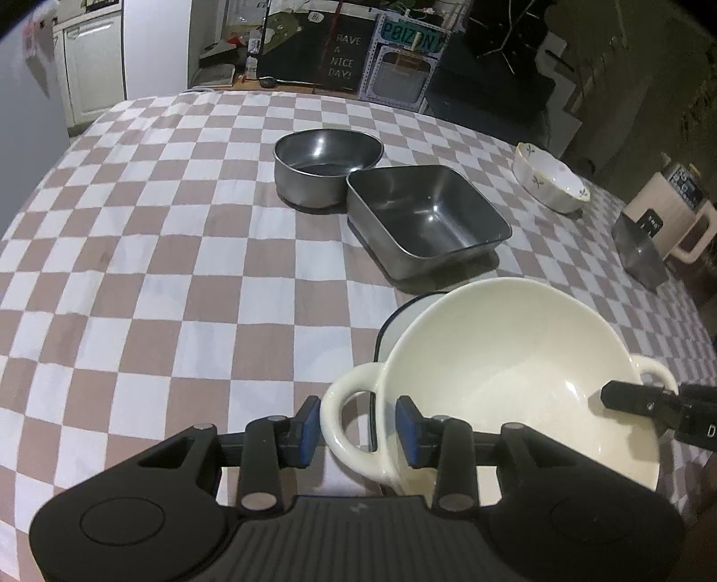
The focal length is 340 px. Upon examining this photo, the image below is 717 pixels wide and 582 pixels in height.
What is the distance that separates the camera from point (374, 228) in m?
0.239

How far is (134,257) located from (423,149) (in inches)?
14.51

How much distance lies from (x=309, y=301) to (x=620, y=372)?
0.225 metres

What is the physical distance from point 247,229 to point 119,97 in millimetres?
2148

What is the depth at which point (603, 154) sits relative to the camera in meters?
2.045

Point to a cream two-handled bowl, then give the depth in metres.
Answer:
(516, 358), 0.210 metres

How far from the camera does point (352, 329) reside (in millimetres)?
226

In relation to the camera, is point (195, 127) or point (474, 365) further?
point (195, 127)

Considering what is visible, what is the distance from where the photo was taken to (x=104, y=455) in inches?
5.45

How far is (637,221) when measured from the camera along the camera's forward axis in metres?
0.489

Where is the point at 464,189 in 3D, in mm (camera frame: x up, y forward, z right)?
(138, 303, 106)

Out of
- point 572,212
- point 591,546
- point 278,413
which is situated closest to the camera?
point 591,546

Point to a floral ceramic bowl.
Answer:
(551,179)

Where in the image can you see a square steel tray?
(426, 215)

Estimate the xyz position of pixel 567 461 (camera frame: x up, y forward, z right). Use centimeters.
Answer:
(-3.6, 7.0, 5.5)

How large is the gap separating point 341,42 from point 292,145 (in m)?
1.755

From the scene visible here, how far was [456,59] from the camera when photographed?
134.0cm

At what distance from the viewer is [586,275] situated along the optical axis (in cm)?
35.3

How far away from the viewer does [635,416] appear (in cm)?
16.3

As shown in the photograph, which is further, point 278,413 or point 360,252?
point 360,252

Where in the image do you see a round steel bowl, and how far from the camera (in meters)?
[327, 166], 0.302 meters
